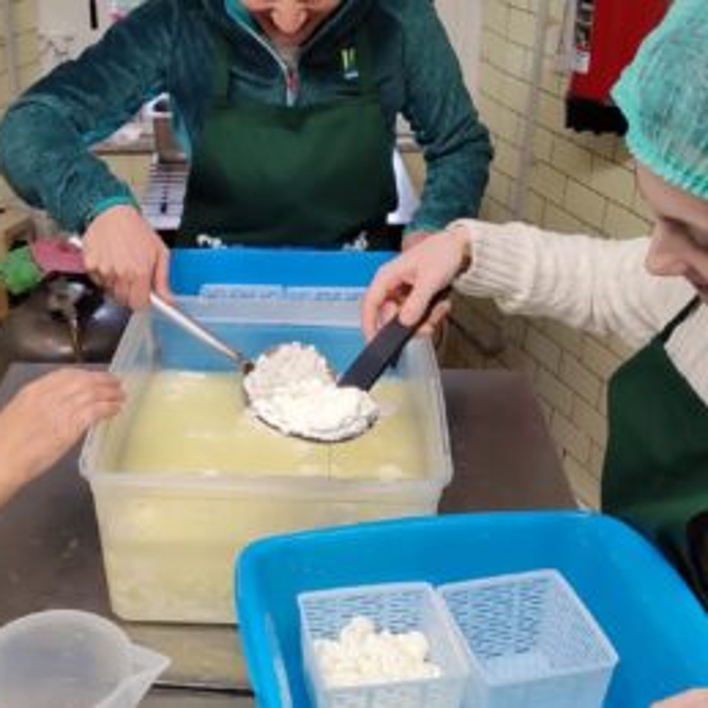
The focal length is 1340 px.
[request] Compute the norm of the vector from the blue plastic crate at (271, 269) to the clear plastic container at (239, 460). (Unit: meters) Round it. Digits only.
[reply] 0.4
